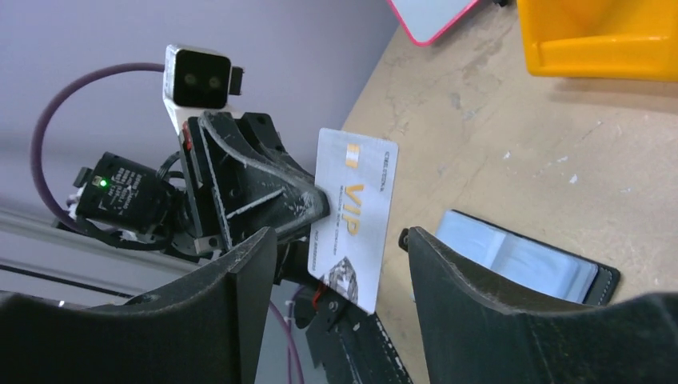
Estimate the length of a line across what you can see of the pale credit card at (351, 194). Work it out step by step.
Real size ≈ 8.5 cm
Opposite edges: (339, 293), (359, 135)
Apparent size = √((359 − 339)² + (293 − 135)²) = 159 px
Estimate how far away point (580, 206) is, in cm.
25.5
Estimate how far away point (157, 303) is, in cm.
6.8
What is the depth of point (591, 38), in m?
0.246
